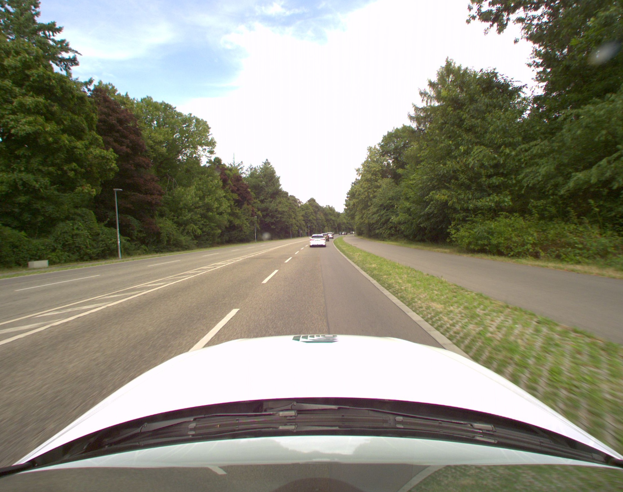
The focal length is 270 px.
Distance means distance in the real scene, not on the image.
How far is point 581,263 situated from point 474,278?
13.3 ft

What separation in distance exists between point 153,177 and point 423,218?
25.4 metres

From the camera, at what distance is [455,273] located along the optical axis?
902cm

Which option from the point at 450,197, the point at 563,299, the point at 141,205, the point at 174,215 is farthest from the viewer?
the point at 174,215

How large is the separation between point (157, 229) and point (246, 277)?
66.9ft

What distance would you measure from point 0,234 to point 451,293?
69.3 ft

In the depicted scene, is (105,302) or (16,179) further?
(16,179)

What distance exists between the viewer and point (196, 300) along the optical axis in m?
6.35

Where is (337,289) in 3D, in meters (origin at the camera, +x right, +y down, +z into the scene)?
(0.67, 1.13, 7.29)

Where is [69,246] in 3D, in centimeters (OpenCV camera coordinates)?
(-1621, 4, 1828)

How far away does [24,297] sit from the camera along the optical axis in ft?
23.6

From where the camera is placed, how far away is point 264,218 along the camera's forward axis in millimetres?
73808

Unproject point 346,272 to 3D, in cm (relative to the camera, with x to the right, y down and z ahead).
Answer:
(130, 97, 1036)

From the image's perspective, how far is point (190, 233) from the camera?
32907mm

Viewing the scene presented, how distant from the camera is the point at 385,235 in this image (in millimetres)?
36718

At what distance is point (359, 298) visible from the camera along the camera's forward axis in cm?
632

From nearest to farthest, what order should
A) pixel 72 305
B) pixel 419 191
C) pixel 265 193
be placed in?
pixel 72 305
pixel 419 191
pixel 265 193

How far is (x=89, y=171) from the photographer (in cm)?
1938

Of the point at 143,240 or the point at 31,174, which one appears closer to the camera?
the point at 31,174

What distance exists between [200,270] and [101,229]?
14.2m

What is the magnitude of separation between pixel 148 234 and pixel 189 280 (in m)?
21.0

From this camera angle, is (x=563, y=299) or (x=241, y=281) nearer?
(x=563, y=299)

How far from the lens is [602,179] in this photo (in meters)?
9.43
